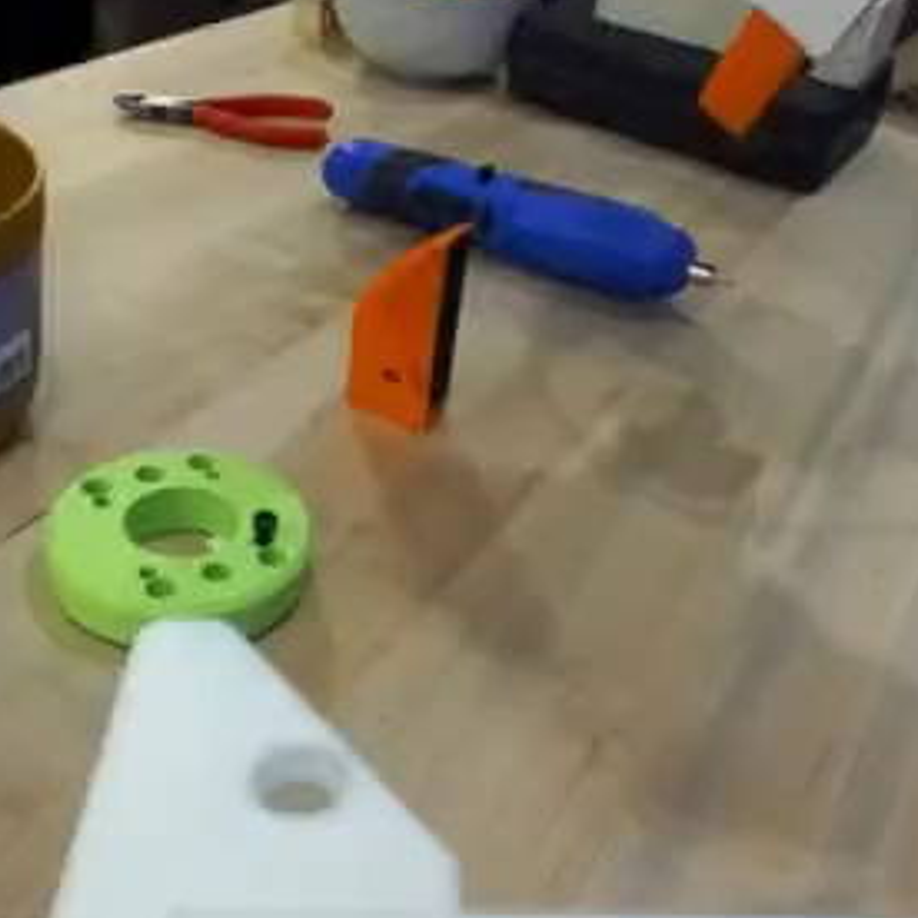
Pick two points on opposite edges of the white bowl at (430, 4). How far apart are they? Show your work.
Real span ≈ 13.0 cm
Edges: (334, 8), (523, 8)
Apparent span = 523 − 334 = 189 px
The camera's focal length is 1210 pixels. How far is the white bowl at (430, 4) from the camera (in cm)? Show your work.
Distance = focal length × real span ÷ apparent span = 1210 × 13.0 ÷ 189 = 83.2 cm
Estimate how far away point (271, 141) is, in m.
0.735
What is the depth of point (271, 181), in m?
0.698
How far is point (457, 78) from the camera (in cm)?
88.5
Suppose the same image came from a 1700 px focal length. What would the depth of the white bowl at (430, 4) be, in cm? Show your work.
Distance = focal length × real span ÷ apparent span = 1700 × 13.0 ÷ 189 = 116.9 cm
